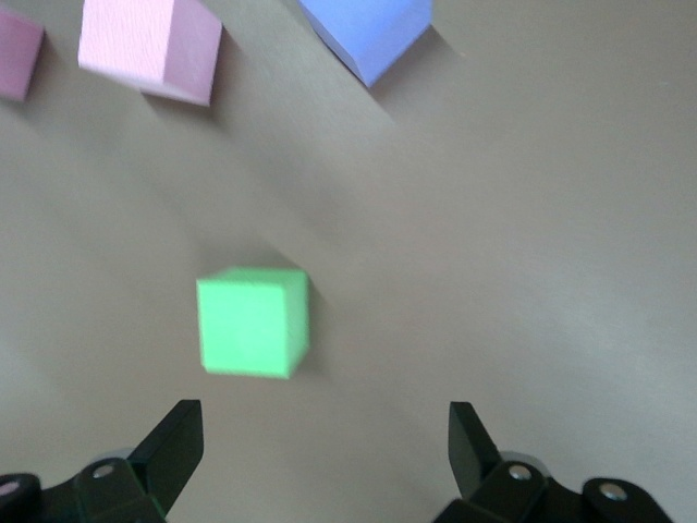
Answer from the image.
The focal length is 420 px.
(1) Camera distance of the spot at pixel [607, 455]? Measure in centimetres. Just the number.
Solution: 32
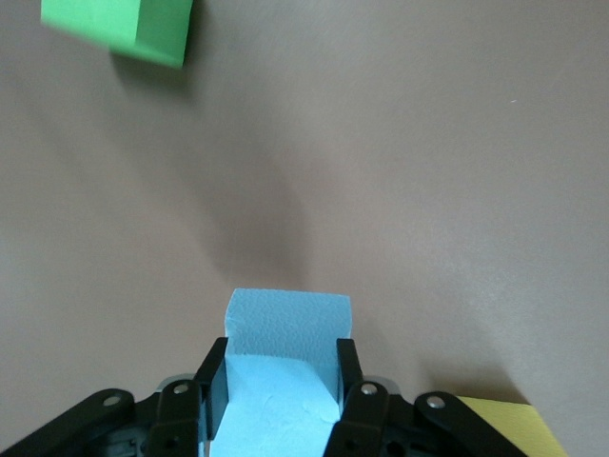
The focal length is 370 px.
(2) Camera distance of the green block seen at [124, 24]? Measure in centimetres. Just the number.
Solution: 21
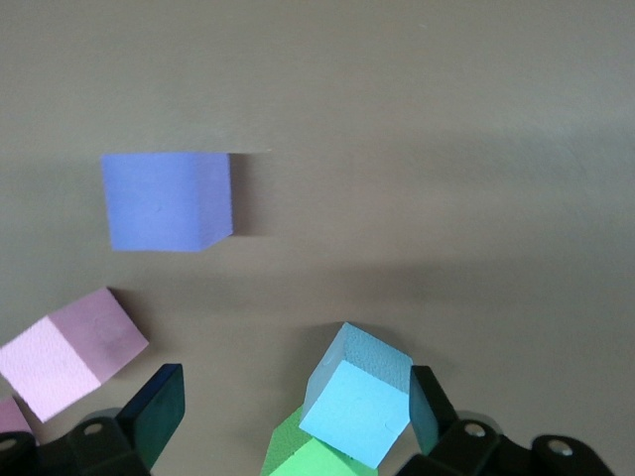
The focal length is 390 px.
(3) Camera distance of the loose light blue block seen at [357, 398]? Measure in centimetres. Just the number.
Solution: 25
